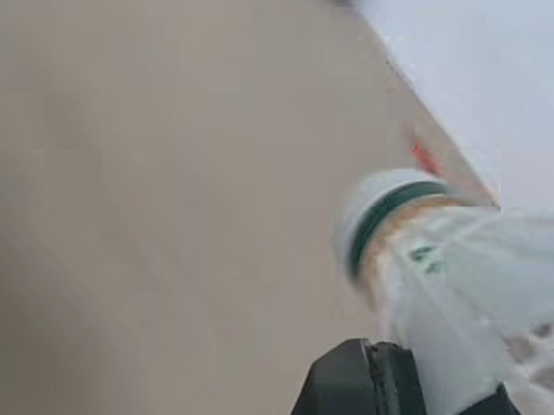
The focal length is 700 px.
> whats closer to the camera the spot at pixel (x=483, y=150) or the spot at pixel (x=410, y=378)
the spot at pixel (x=410, y=378)
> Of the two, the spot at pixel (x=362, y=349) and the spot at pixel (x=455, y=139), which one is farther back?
the spot at pixel (x=455, y=139)
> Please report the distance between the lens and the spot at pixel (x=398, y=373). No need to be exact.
74 millimetres
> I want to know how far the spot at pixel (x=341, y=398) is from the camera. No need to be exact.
70 millimetres
